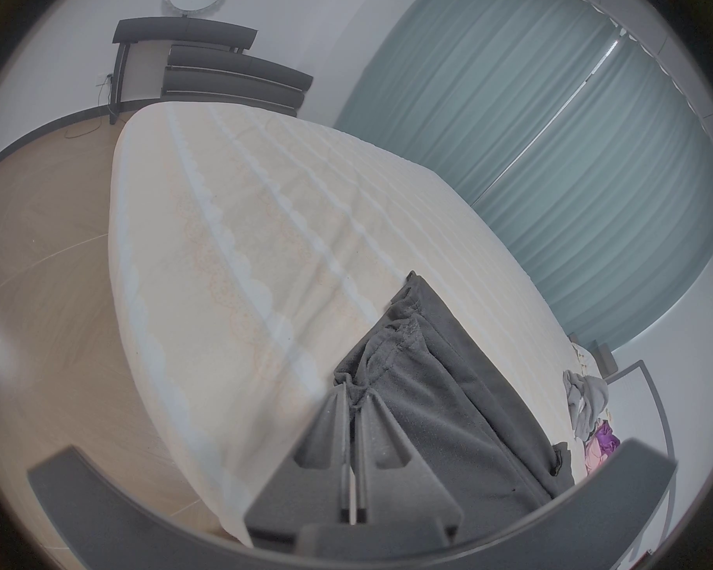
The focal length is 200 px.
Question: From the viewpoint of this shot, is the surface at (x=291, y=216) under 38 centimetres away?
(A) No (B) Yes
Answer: B

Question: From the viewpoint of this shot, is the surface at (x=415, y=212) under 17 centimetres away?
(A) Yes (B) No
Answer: B

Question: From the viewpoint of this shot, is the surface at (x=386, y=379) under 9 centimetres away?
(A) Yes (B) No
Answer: B

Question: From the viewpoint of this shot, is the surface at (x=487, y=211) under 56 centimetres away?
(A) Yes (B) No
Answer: B

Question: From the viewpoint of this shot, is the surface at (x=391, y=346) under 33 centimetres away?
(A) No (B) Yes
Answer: B

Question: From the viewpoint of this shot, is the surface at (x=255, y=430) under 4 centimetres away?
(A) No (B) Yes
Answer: A

